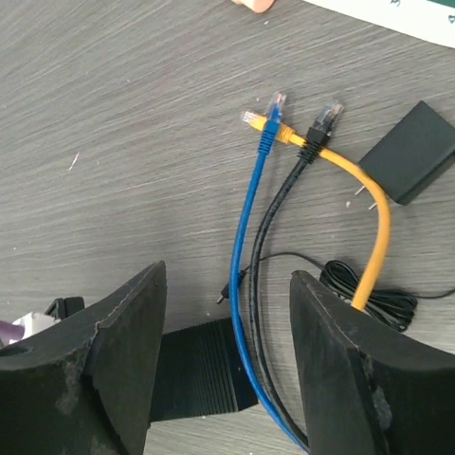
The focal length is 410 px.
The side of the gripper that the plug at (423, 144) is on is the right.
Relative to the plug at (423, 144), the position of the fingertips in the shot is lower.
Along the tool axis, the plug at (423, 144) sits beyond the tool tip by 4 in.
